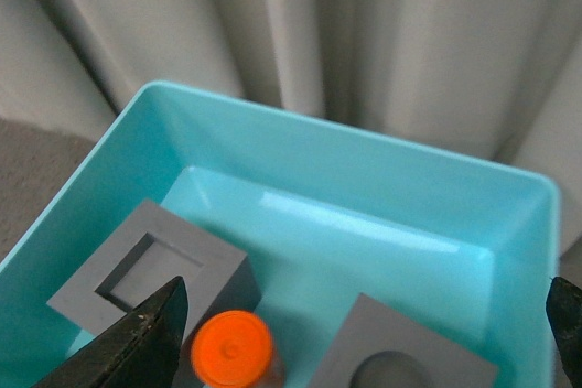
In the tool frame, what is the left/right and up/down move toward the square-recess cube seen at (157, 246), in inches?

4.6 in to the left, then 4.2 in down

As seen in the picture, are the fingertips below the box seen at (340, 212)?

yes

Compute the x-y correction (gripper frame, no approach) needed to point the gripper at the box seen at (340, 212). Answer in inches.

0.2 in to the right, then 5.4 in down

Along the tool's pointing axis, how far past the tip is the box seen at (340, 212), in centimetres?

24.4 cm

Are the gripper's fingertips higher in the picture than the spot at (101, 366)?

yes

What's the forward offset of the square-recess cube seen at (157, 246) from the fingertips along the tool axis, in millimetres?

155 mm

